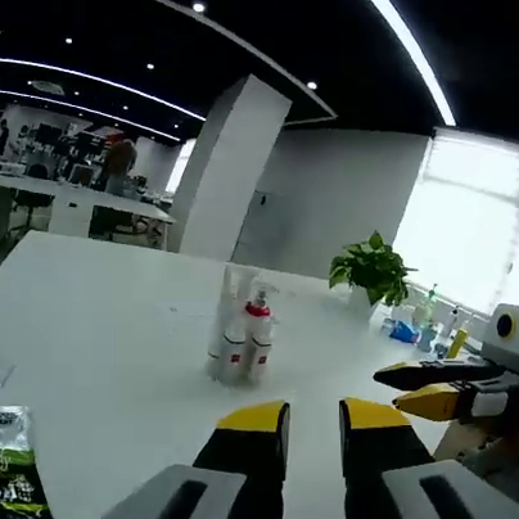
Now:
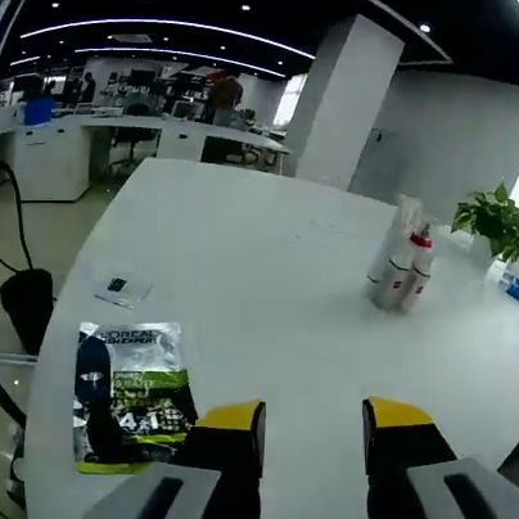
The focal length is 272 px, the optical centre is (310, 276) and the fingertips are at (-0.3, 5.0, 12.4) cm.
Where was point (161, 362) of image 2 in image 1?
[15, 442]
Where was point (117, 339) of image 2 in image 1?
out of view
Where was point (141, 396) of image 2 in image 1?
[3, 470]
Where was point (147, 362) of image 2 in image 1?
[5, 441]
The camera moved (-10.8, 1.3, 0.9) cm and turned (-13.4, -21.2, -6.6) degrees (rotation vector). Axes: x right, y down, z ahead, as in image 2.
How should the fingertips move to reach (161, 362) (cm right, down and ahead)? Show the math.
In image 1: (15, 442)
Lens distortion: too large to triangulate
Depth by eye ≈ 22.6 cm
Right of the camera ≈ -14.5 cm
Down from the camera ≈ 8.3 cm
From the fingertips = (right, down, depth) − fingertips = (-14.5, 8.3, 22.6) − (-0.3, 5.0, 12.4) = (-14.2, 3.3, 10.2) cm
If I closed now, would that point be between the fingertips? no
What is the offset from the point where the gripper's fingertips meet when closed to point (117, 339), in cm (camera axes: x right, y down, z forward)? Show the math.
In image 1: out of view, so can't triangulate
Depth by eye ≈ 22.2 cm
Right of the camera ≈ -19.8 cm
Down from the camera ≈ 6.5 cm
From the fingertips = (right, down, depth) − fingertips = (-19.8, 6.5, 22.2) − (-0.3, 5.0, 12.4) = (-19.5, 1.5, 9.8) cm
If I closed now, would that point be between the fingertips? no
